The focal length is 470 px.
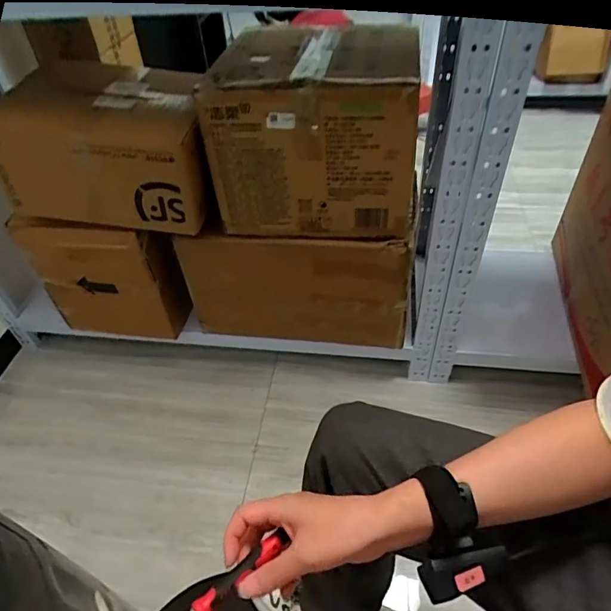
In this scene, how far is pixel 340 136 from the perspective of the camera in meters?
0.79

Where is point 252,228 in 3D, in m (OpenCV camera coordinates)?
(-0.106, -0.155, 0.941)

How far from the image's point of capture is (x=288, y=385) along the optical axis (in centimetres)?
123.5

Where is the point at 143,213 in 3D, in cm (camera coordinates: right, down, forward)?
(-31.7, -18.0, 91.6)

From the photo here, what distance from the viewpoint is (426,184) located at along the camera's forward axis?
1198 mm

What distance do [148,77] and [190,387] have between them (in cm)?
76.0

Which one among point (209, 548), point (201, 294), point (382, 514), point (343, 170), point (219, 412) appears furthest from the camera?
point (219, 412)

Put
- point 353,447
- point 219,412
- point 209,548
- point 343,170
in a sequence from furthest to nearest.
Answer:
1. point 219,412
2. point 209,548
3. point 343,170
4. point 353,447

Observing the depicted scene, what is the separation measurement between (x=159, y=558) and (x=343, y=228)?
76.7 centimetres

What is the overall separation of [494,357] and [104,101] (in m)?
1.00

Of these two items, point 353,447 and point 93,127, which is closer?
point 353,447

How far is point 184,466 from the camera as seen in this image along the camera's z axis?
1089mm

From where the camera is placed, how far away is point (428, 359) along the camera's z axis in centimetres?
115.3

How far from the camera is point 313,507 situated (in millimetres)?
378

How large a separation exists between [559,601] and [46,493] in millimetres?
1019

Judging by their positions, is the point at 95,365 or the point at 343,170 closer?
the point at 343,170

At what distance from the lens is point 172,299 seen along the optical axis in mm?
1115

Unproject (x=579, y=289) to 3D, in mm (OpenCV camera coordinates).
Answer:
(632, -37, 1082)

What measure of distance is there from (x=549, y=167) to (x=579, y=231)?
32.95 inches

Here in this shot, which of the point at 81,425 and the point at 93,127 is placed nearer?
the point at 93,127

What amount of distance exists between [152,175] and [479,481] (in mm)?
734

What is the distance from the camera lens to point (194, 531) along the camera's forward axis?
39.04 inches

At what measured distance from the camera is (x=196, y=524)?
999 mm
